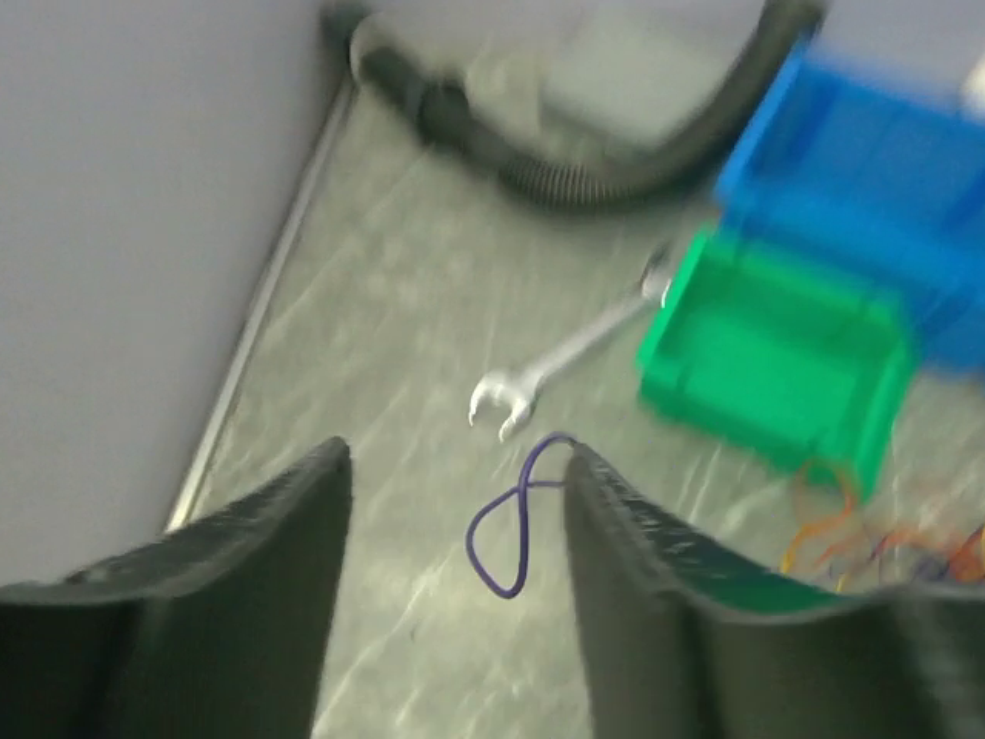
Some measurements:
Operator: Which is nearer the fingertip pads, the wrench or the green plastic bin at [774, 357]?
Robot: The wrench
